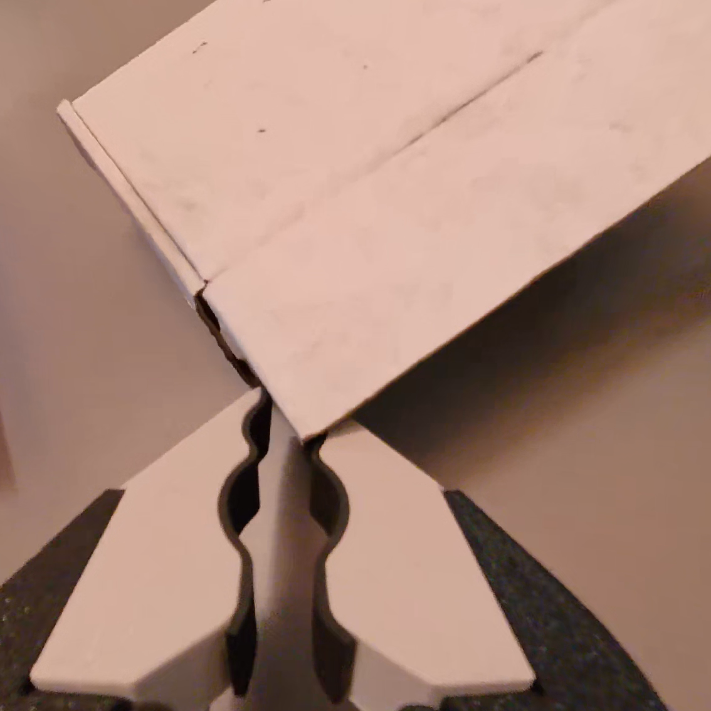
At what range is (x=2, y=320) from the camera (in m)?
0.207

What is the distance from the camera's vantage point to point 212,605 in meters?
0.066

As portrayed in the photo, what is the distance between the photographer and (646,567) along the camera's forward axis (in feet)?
0.448

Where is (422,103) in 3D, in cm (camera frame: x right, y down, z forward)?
(1.5, -6.2, 14.9)

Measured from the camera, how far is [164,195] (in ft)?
0.478

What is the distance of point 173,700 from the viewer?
56mm

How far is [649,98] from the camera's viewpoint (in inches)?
5.50

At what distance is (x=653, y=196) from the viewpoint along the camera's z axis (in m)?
0.128

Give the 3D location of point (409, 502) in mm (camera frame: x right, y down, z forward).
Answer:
(10, 28, 93)

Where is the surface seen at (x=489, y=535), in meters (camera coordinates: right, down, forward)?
(0.022, 0.032, 0.086)

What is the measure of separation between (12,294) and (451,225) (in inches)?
7.57

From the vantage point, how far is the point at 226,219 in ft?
0.453

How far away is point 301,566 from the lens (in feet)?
0.470
